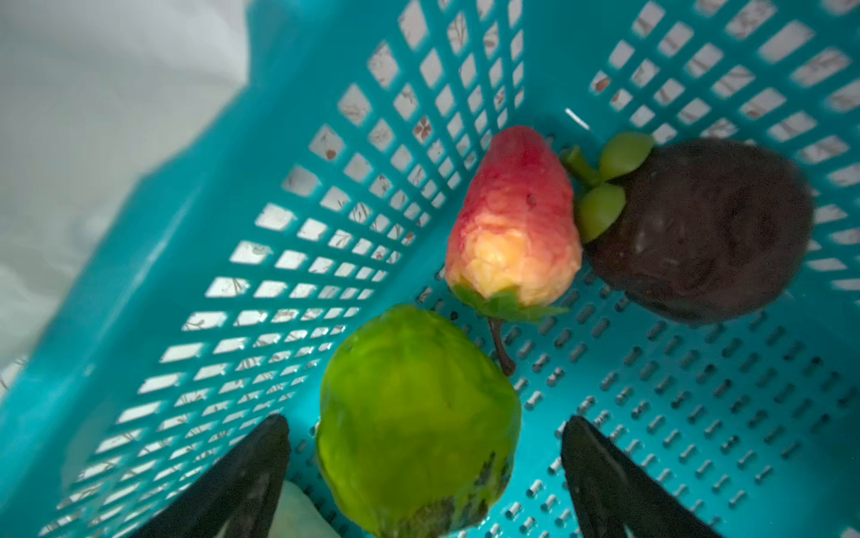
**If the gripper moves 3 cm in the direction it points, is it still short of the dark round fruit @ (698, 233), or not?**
No.

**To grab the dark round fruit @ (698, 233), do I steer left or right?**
Right.

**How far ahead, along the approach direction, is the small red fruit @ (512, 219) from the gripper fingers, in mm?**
22 mm.

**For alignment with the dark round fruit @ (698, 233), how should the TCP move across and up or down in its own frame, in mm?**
79 mm to the right and 55 mm up.

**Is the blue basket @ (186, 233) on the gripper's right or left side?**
Left.

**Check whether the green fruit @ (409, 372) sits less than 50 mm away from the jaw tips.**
Yes.

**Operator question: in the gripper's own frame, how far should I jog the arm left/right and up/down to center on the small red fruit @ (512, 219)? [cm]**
2.6 cm to the right and 5.8 cm up.

